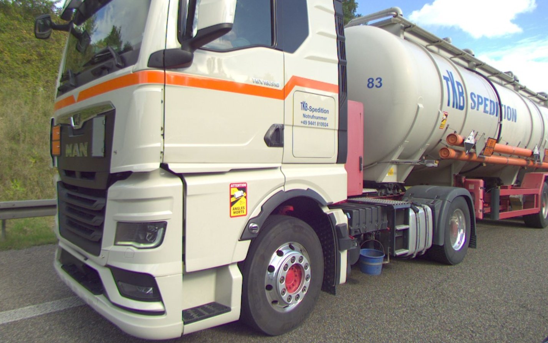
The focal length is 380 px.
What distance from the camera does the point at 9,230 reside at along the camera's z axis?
6.62 meters

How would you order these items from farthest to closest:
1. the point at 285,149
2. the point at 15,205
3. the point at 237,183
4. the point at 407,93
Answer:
the point at 15,205
the point at 407,93
the point at 285,149
the point at 237,183

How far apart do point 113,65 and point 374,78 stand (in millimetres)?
3682

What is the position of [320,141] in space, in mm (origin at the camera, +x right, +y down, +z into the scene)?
(426, -269, 3591)

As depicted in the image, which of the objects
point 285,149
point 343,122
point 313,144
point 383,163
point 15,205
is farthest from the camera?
point 15,205

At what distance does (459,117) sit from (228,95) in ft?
15.8

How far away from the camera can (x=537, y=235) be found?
322 inches

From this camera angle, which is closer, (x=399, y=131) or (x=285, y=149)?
(x=285, y=149)

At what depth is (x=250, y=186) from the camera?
2.95 metres

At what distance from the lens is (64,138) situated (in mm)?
3668

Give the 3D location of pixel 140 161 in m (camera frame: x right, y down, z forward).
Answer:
(-0.91, -0.07, 2.51)

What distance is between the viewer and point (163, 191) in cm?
251

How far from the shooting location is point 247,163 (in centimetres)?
296

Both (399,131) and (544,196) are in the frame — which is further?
(544,196)

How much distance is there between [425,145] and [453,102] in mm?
770

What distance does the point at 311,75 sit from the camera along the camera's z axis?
3481 millimetres

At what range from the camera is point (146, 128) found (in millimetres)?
2462

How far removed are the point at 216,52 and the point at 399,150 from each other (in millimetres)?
3639

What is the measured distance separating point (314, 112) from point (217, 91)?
1.09 meters

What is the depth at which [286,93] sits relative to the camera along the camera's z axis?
325cm

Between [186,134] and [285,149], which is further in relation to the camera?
[285,149]

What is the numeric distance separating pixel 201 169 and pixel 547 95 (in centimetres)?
1239

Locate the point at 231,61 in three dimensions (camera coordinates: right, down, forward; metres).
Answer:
(-0.32, -0.79, 2.84)
